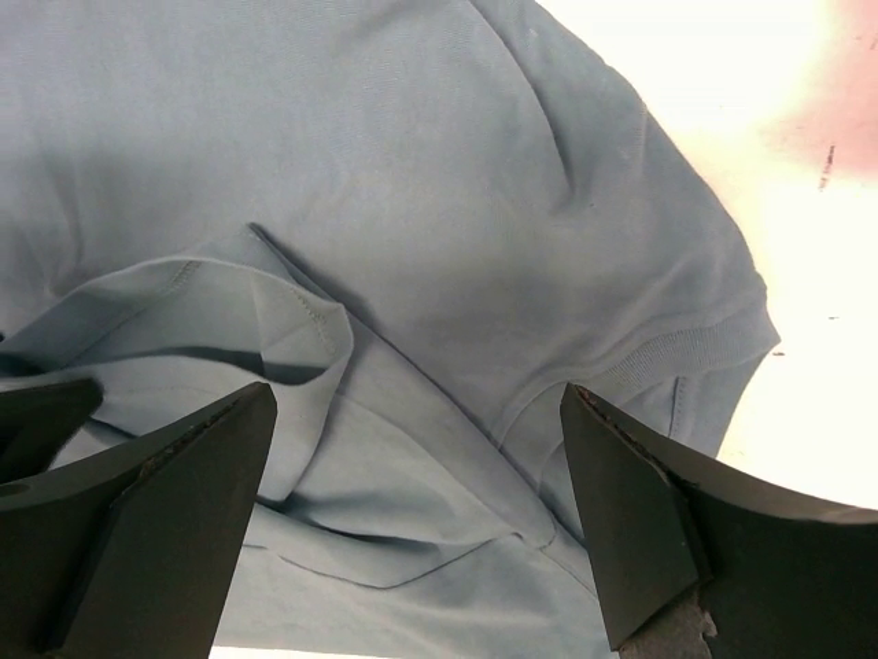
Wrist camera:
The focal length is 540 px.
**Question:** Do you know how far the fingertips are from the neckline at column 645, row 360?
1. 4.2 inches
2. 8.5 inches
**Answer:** 1

